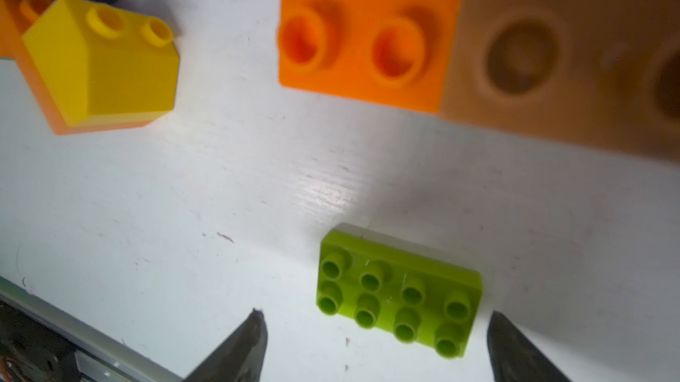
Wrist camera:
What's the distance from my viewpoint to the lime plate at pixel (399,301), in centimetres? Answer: 10.1 cm
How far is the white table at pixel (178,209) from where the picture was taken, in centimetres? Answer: 13.8 cm
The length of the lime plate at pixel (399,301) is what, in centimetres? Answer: 6.1 cm
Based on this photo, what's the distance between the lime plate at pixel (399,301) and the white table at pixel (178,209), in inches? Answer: 4.8 in
